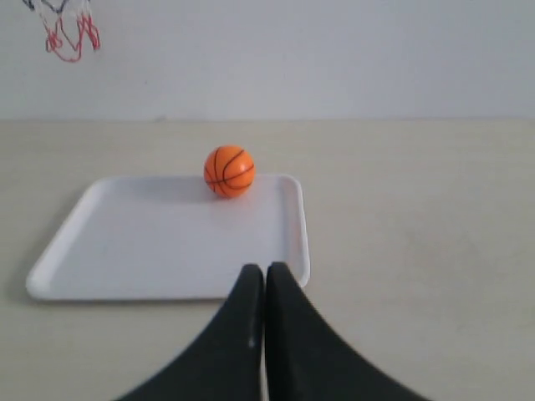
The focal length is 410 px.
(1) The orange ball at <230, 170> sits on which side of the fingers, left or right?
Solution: left
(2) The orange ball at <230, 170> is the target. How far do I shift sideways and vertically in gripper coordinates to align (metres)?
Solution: left 0.036 metres, down 0.074 metres
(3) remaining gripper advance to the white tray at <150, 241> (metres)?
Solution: around 0.282 metres
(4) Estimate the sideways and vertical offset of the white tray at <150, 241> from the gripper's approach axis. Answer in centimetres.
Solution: left 11.7 centimetres, down 13.5 centimetres
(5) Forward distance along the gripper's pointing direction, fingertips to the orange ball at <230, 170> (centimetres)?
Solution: around 33.0 centimetres
